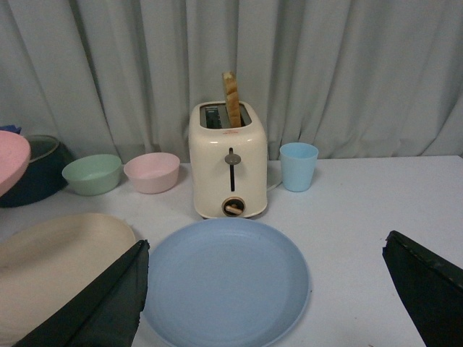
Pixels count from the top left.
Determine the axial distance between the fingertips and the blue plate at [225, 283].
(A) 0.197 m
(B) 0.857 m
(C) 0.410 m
A
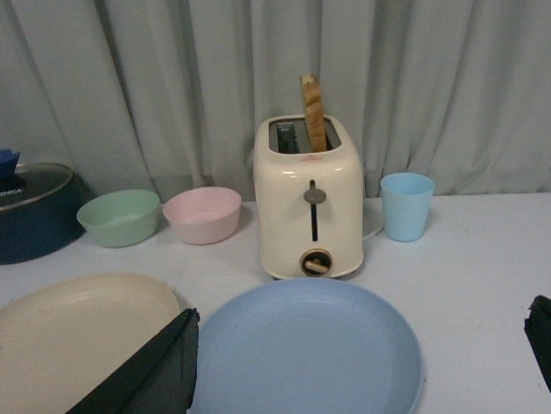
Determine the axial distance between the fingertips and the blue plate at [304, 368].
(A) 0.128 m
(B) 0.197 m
B
